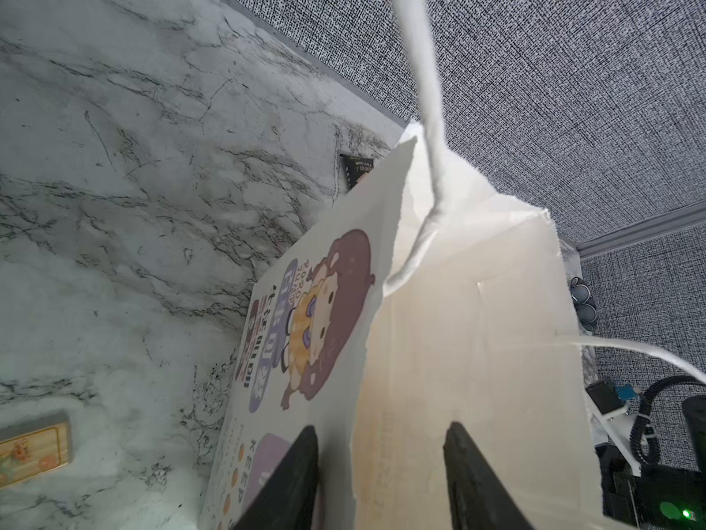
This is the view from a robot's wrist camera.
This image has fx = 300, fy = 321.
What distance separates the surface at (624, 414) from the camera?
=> 307mm
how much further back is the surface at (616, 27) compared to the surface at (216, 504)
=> 187mm
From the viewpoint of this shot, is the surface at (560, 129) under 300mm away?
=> no
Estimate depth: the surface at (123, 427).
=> 257mm
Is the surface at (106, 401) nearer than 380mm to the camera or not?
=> yes
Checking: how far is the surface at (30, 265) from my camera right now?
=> 261mm
